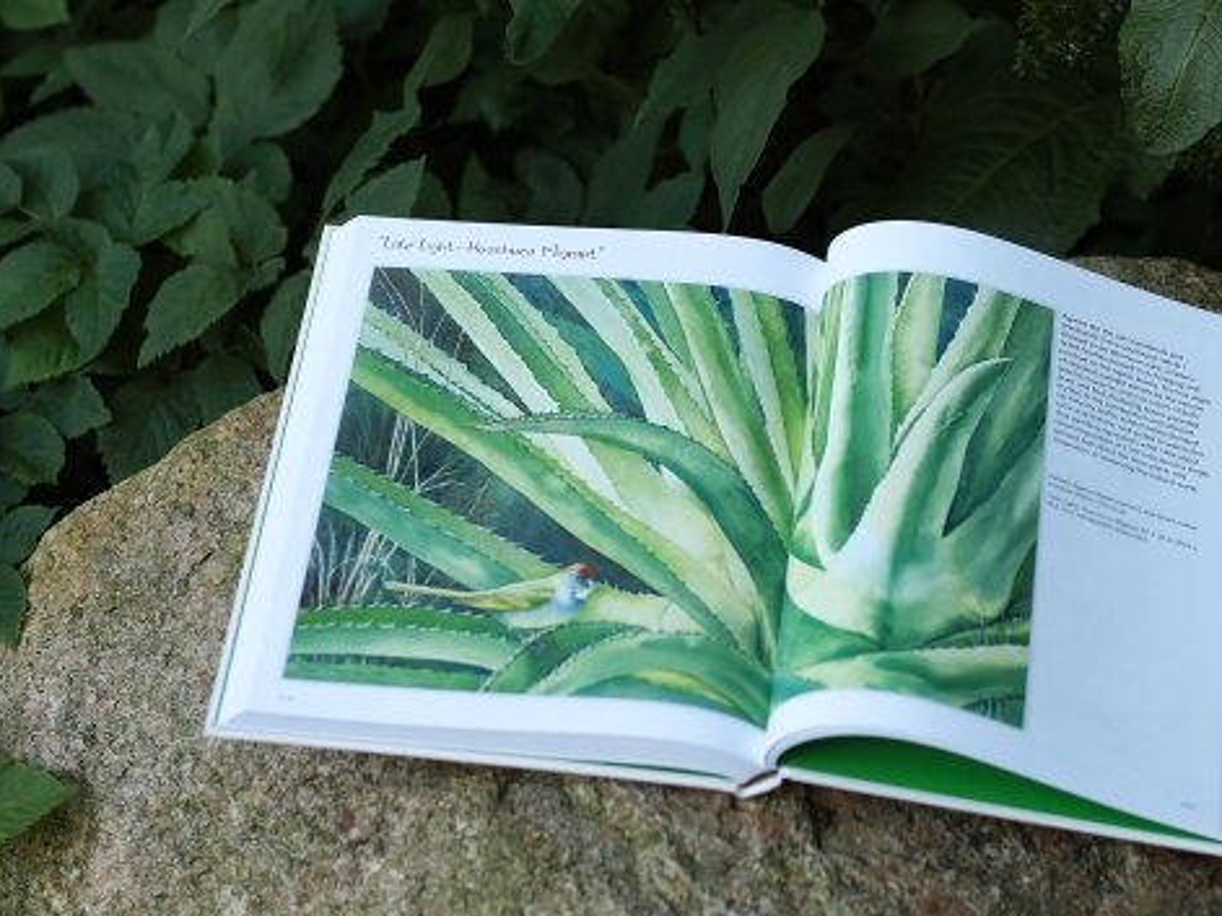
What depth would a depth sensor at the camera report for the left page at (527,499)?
About 1.064 m
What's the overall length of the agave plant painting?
About 0.323 m
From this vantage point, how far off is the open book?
About 1.046 m
